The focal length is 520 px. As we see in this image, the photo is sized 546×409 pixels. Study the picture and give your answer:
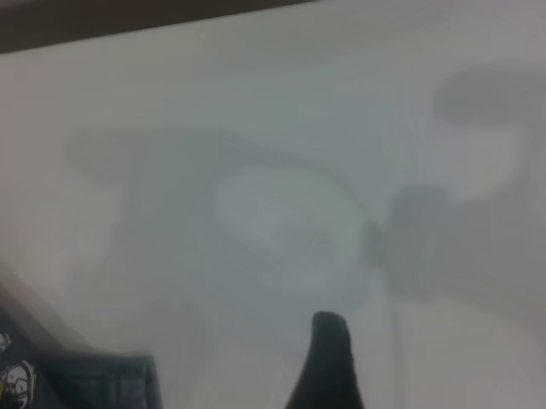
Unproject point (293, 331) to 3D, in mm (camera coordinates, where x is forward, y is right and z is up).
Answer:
(324, 15, -76)

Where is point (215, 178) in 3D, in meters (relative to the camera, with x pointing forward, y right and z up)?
(0.332, -0.034, 0.019)

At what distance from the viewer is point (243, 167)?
328 mm

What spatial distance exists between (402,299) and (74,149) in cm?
23.4

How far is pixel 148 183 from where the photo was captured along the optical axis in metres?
0.341

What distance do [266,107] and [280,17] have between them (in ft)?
0.182

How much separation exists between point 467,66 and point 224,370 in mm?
235

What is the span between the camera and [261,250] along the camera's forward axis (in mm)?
327

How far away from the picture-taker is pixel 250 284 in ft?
1.078

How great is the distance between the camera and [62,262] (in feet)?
1.163

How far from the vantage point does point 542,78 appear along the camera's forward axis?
0.290 meters

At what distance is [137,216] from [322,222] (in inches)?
4.81

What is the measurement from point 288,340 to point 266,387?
0.110 feet

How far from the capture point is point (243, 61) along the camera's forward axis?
325 millimetres

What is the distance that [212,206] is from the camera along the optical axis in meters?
0.333

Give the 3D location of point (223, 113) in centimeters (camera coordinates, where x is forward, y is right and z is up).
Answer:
(32.9, -2.8, 6.0)

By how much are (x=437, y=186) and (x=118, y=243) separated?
20.6 centimetres

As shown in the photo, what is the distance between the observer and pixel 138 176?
34.2cm
